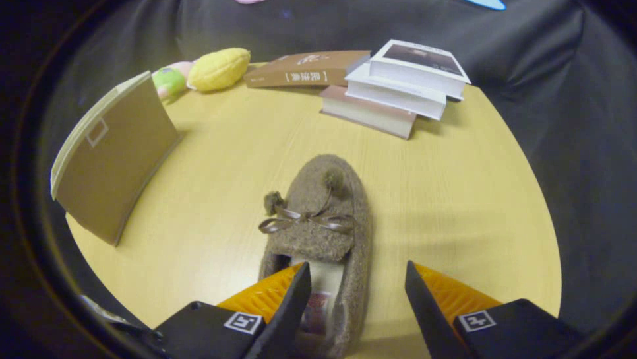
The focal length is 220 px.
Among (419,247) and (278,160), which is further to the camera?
(278,160)

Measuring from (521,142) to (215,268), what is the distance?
951 millimetres

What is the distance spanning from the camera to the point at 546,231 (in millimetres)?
171

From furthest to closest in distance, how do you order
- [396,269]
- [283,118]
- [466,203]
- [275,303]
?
[283,118] > [466,203] > [396,269] > [275,303]

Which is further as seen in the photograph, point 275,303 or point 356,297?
point 356,297

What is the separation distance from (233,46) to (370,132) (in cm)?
84.9

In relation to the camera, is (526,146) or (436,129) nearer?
(436,129)

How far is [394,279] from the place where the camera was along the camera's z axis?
192 mm

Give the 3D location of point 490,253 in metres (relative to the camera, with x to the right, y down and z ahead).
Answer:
(0.198, 0.102, 0.183)

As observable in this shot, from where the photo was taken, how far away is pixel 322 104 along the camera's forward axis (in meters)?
0.39

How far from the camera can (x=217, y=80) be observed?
444mm

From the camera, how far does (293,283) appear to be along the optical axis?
4.61 inches

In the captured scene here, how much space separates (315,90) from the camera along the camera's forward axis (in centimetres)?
42.7

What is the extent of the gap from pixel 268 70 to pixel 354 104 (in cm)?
25.6

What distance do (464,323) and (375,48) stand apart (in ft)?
2.65

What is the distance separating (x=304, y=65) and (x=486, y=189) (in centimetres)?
42.9

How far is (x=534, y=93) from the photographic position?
0.40 m

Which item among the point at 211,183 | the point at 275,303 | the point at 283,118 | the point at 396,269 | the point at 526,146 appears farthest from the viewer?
the point at 526,146

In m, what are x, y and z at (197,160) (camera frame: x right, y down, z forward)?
(-0.215, -0.039, 0.338)

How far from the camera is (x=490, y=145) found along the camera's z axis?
0.28m

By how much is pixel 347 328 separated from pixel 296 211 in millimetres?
111

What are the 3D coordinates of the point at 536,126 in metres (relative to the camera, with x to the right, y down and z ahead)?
(0.781, -0.244, 0.466)

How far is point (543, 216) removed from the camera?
0.608ft
